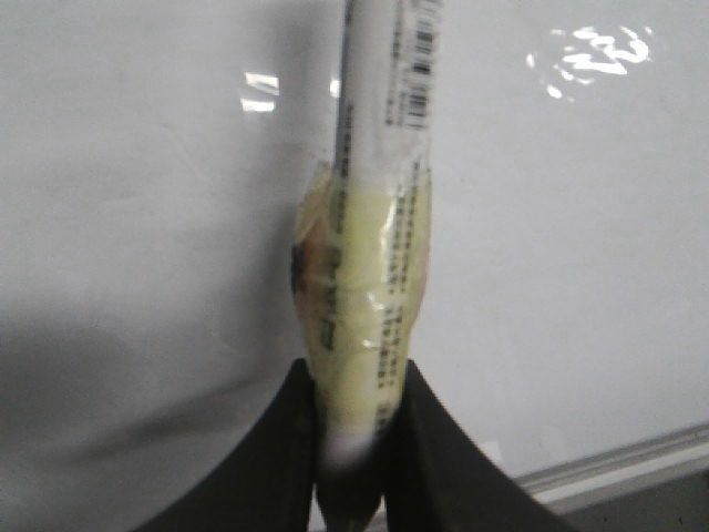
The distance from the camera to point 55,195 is 120 mm.
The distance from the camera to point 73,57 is 112 mm.
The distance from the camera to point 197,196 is 127 mm.
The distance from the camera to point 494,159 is 145 mm.
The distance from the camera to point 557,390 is 181 mm.
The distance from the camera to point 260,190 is 131 mm.
